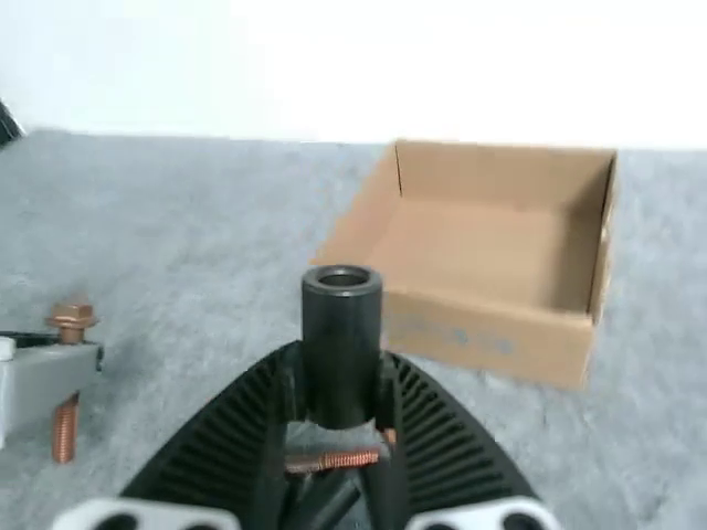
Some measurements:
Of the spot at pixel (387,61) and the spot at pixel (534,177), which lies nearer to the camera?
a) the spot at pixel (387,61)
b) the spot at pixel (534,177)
b) the spot at pixel (534,177)
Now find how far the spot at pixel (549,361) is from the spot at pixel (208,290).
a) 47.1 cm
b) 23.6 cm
b) 23.6 cm
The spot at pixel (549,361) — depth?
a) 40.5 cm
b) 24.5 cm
b) 24.5 cm
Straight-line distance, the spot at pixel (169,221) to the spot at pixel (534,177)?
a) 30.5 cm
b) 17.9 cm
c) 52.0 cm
a) 30.5 cm
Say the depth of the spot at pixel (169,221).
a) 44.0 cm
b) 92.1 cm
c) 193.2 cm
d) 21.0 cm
a) 44.0 cm
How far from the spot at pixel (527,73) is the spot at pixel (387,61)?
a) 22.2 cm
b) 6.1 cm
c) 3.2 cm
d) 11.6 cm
d) 11.6 cm
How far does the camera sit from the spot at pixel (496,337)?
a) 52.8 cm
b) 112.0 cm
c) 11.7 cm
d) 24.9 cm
d) 24.9 cm
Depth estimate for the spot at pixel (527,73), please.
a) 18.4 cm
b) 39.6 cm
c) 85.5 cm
b) 39.6 cm
